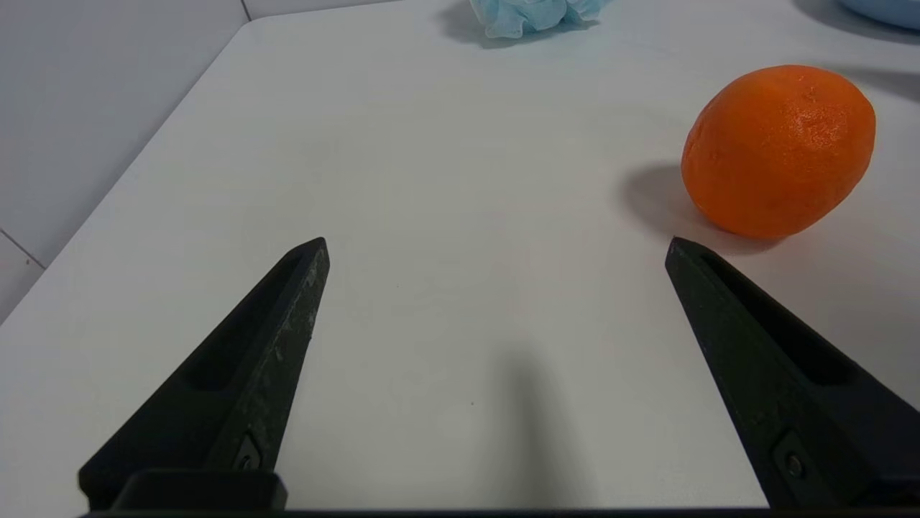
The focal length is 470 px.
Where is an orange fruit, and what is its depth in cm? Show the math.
Position in the image: (778, 150)
Edges: (720, 91), (835, 206)
Size in the image = √((835 − 720)² + (206 − 91)²) = 163 px
Real size ≈ 6.9 cm
Distance from the camera = focal length × real size / size in the image = 470 × 6.9 / 163 = 19.9 cm
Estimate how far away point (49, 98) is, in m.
0.293
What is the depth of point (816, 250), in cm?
22.2
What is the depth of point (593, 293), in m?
0.218
